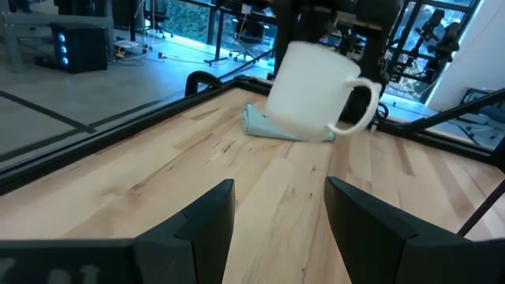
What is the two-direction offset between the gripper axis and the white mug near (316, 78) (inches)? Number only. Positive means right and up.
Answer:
[+2.0, +1.2]
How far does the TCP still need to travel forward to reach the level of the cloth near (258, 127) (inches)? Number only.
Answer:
15.9
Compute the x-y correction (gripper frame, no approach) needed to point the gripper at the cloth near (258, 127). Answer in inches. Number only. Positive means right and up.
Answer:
[-0.2, -3.5]
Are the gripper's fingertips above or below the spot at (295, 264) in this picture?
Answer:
above
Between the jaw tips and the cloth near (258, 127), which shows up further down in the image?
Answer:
the jaw tips
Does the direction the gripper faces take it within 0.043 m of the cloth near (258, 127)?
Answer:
no
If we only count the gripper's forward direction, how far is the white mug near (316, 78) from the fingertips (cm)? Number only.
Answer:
16.6
